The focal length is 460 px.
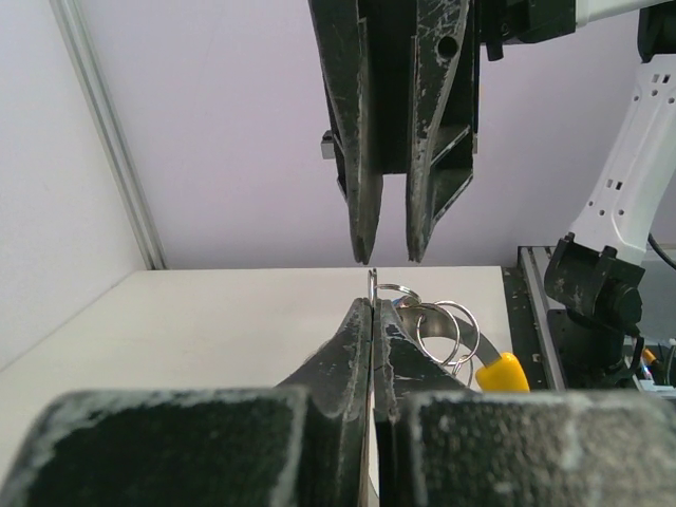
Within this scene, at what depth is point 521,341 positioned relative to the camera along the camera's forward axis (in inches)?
22.23

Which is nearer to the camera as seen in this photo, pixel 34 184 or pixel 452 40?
pixel 452 40

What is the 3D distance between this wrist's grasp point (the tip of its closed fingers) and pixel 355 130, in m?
0.068

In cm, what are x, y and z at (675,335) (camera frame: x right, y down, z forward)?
(41.2, 10.0, 51.7)

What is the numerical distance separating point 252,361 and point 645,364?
18.87 inches

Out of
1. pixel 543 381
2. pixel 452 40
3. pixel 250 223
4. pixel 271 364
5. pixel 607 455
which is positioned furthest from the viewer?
pixel 250 223

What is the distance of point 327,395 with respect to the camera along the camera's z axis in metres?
0.073

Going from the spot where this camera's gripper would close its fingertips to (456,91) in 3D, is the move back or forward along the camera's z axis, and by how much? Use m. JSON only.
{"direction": "forward", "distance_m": 0.046}

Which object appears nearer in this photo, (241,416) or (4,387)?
(241,416)

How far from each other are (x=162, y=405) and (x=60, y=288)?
86.0cm

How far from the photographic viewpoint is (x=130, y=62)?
0.813 m

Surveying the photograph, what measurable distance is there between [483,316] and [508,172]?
0.863 ft

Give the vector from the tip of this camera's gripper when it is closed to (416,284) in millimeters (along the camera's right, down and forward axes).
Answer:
(116, 32, 580)

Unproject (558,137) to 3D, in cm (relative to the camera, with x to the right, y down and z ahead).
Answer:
(35.0, -18.4, 69.4)

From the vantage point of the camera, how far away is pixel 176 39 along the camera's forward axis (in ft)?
2.549

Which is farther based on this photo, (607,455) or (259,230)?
(259,230)

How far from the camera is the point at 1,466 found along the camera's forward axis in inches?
20.31

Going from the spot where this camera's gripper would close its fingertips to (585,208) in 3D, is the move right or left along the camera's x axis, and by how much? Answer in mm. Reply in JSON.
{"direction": "right", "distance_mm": 240}

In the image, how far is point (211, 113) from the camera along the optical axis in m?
0.818

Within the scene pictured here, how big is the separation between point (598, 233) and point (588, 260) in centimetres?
2.7

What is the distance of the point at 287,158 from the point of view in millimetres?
820

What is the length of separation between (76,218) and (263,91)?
0.381 m

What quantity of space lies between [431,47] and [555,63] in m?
0.597

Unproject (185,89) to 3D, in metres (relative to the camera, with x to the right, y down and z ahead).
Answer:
(-0.261, -0.283, 0.811)

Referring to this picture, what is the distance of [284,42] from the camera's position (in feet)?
2.418

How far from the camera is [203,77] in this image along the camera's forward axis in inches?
31.23

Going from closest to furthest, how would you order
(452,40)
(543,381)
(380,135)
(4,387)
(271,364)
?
(452,40), (380,135), (543,381), (271,364), (4,387)
